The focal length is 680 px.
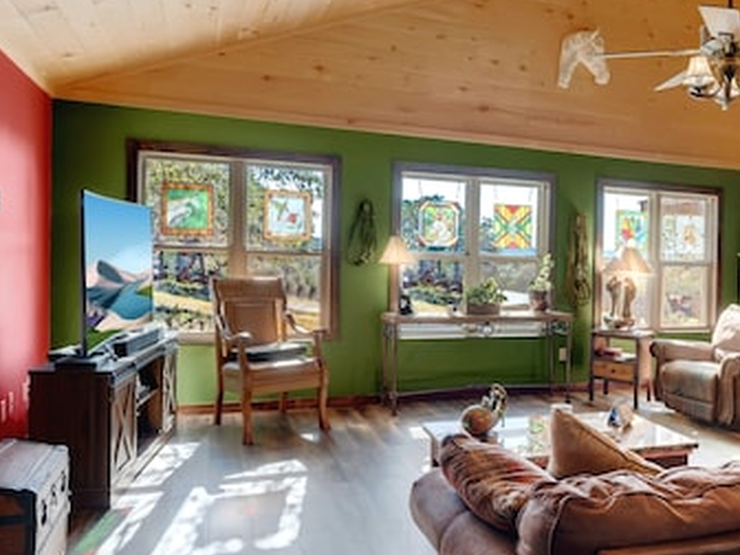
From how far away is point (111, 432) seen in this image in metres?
3.67

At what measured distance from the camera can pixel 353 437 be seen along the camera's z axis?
500 cm

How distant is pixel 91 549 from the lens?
10.4 feet

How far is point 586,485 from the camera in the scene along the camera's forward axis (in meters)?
1.40

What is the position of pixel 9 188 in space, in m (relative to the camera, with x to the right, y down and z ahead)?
(-2.13, -0.52, 4.53)

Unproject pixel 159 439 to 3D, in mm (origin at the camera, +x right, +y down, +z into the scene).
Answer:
(-1322, 1052, 4582)

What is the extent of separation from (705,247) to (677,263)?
43 centimetres

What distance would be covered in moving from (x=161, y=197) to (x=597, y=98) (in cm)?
420

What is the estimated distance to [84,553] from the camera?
10.2 ft

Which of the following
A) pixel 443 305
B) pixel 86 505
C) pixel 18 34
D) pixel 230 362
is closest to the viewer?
pixel 86 505

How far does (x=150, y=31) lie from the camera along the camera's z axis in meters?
4.86

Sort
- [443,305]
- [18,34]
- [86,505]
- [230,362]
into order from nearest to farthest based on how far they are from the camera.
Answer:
1. [86,505]
2. [18,34]
3. [230,362]
4. [443,305]

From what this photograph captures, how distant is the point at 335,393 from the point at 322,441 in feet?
4.00

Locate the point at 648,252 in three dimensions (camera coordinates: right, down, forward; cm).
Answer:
(300, -27, 696)

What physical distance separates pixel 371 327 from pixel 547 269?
1.75 m

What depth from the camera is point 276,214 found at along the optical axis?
19.9 ft

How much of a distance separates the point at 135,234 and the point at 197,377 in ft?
5.51

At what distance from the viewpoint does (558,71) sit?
653 centimetres

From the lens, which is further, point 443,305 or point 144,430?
point 443,305

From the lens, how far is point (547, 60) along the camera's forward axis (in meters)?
6.51

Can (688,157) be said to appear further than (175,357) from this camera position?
Yes

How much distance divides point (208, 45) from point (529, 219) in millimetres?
3255

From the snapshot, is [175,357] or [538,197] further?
[538,197]
